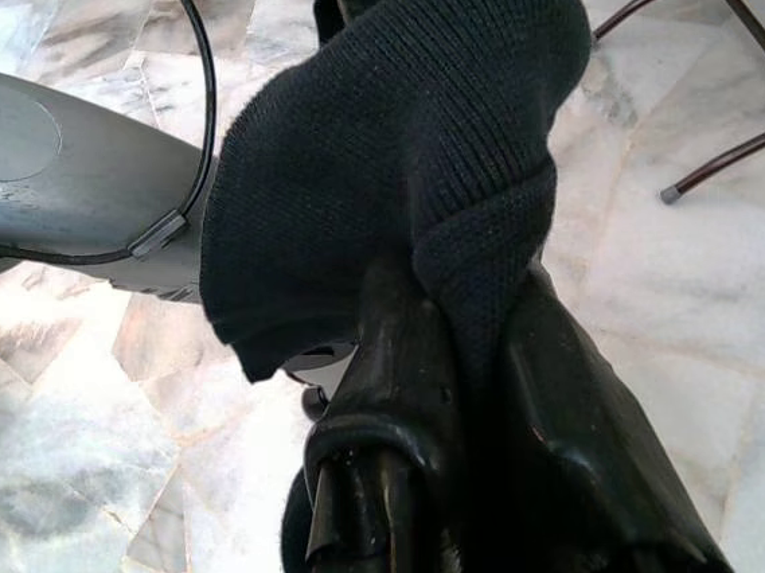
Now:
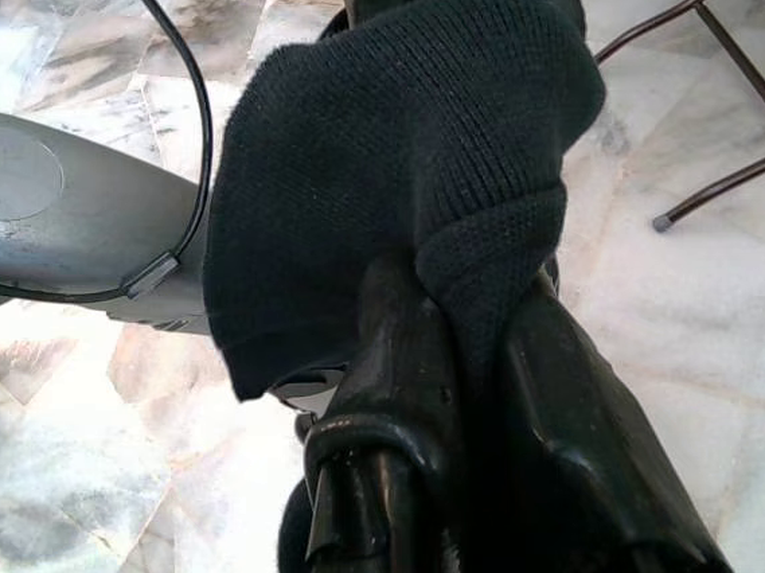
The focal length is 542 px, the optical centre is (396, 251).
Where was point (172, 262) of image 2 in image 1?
[180, 220]
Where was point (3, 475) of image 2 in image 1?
[13, 453]
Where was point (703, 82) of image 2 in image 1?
[713, 51]
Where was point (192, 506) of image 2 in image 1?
[201, 481]
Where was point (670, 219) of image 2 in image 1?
[678, 191]
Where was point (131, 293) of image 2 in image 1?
[136, 254]
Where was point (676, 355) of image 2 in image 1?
[685, 327]
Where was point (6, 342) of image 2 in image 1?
[10, 323]
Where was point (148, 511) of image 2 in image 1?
[157, 487]
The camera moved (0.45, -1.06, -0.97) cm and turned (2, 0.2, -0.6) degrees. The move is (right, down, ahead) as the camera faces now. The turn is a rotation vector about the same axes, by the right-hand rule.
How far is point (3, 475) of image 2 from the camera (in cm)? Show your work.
Same point in image 1: (13, 453)
Lens distortion: small
With the camera's turn undone = (13, 453) rotated by (-2, -0.2, 0.6) degrees = (3, 471)
Disparity in y = 471 - 475 = -4 px, too small to triangulate
Estimated depth ≈ 93.2 cm
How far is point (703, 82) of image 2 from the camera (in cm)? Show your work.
Same point in image 1: (713, 51)
Lens distortion: small
With the camera's turn undone = (713, 51) rotated by (-2, -0.2, 0.6) degrees = (709, 76)
Disparity in x = 709 - 703 = 6 px, too small to triangulate
Estimated depth ≈ 109.0 cm
